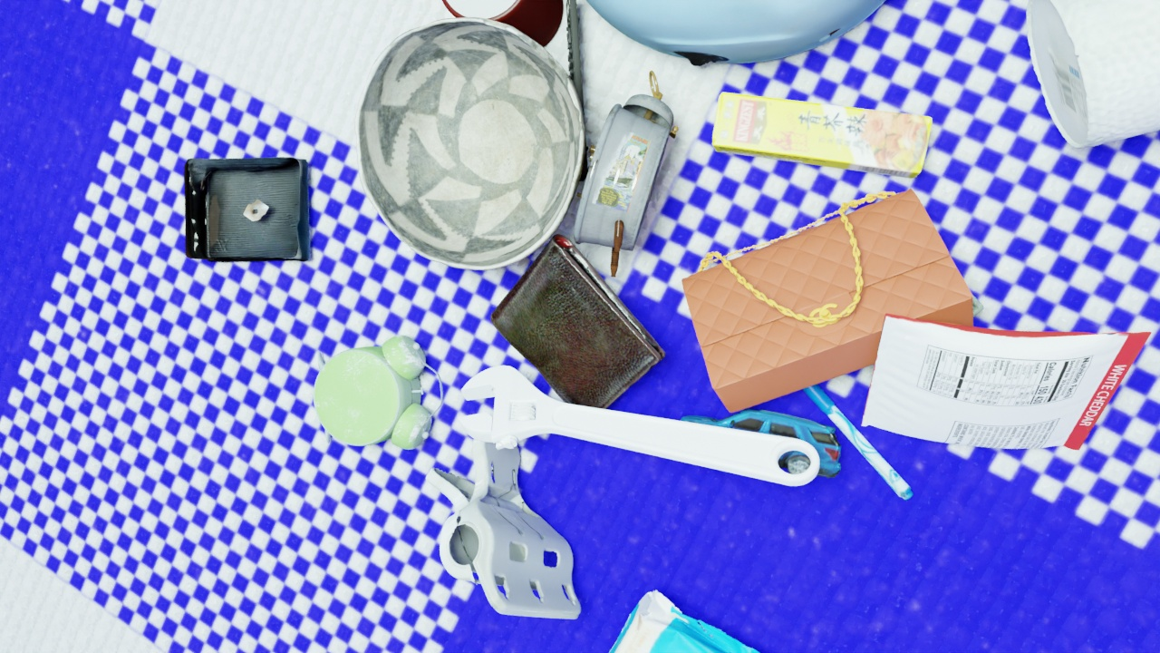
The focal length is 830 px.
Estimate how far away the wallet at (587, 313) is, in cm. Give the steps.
Opposite edges: (524, 272), (629, 387)
Real size ≈ 11.9 cm
Apparent size = sqrt((629 - 524)^2 + (387 - 272)^2) = 156 px
Distance = focal length * real size / apparent size = 830 * 11.9 / 156 = 63.3 cm
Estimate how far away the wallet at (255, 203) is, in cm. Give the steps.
Opposite edges: (185, 209), (309, 209)
Real size ≈ 10.8 cm
Apparent size = 309 - 185 = 124 px
Distance = focal length * real size / apparent size = 830 * 10.8 / 124 = 72.3 cm
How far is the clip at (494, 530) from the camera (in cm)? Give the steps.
Opposite edges: (475, 442), (569, 619)
Real size ≈ 15.2 cm
Apparent size = sqrt((569 - 475)^2 + (619 - 442)^2) = 200 px
Distance = focal length * real size / apparent size = 830 * 15.2 / 200 = 63.1 cm
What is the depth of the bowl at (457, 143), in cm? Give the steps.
Opposite edges: (470, 19), (470, 269)
Real size ≈ 18.8 cm
Apparent size = 269 - 19 = 250 px
Distance = focal length * real size / apparent size = 830 * 18.8 / 250 = 62.4 cm
